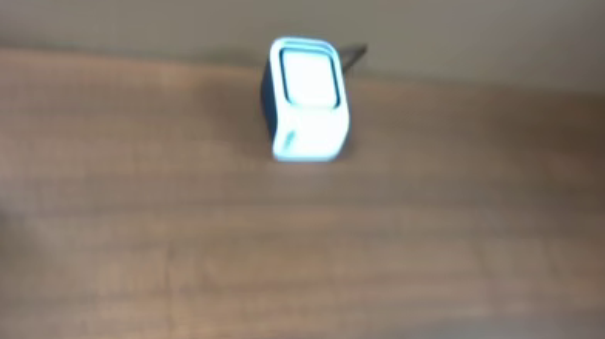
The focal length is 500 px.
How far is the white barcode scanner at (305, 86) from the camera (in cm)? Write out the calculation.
True span: about 14.5 cm
Edges: (305, 39), (305, 161)
Apparent span = 161 - 39 = 122 px
Depth = focal length * true span / apparent span = 500 * 14.5 / 122 = 59.4 cm
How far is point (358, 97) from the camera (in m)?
0.712
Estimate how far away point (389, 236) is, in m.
0.588
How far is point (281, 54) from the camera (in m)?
0.582
